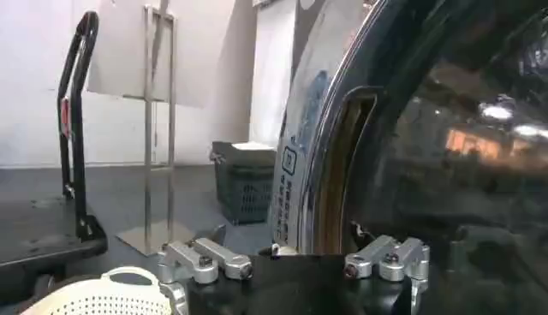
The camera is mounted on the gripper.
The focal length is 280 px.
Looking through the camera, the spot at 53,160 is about 97 inches away.
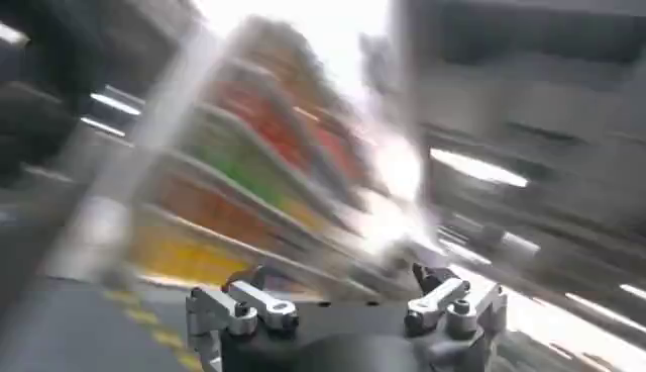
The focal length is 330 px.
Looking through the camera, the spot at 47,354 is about 24 inches away.
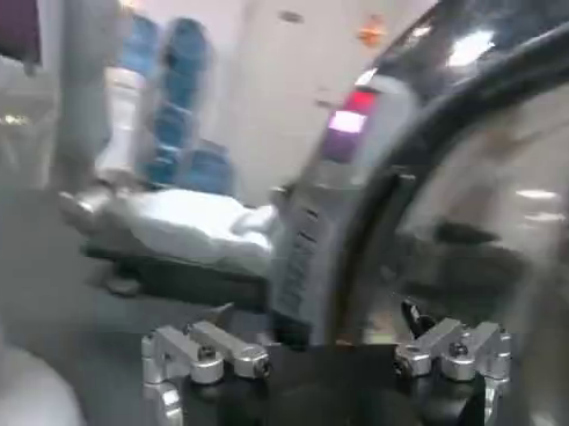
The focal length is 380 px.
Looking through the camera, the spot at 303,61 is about 128 inches away.
